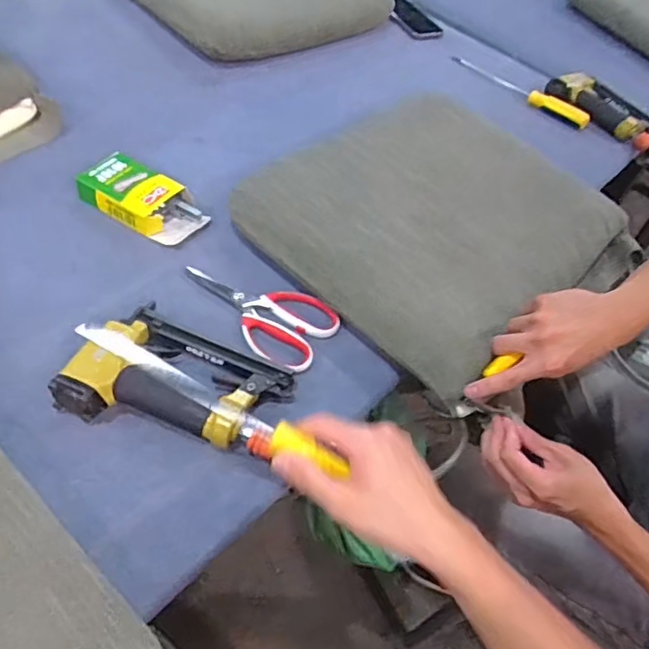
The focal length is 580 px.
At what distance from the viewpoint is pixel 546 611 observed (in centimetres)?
39.7

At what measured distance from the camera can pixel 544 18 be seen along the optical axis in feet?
5.258

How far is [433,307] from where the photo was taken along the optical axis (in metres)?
0.629

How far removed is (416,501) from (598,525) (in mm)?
261

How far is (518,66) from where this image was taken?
3.748ft

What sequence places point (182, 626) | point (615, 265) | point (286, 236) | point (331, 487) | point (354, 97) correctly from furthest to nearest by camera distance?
point (182, 626) > point (354, 97) > point (615, 265) > point (286, 236) > point (331, 487)

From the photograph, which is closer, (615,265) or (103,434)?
(103,434)

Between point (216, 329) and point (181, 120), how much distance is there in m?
0.408

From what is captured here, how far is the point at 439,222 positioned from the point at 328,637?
871mm

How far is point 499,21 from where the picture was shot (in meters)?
1.675

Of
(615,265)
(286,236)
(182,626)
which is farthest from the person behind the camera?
(182,626)

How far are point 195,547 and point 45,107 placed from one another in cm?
65.2

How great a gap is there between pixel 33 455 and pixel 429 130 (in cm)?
66.4

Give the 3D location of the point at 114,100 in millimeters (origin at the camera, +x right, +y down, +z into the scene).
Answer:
(-318, -338, 873)

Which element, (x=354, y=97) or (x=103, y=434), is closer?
(x=103, y=434)

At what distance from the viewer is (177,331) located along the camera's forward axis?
1.983 ft

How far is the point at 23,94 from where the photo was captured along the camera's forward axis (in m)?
0.806

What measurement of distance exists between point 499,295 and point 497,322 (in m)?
0.047

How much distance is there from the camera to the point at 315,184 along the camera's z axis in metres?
0.717

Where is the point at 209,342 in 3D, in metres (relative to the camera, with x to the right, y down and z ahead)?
(-0.122, 0.019, 0.617)

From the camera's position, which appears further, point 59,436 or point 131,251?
point 131,251

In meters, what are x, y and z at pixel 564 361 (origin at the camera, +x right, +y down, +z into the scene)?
(0.234, 0.036, 0.561)

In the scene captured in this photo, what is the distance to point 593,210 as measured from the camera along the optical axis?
0.805 m
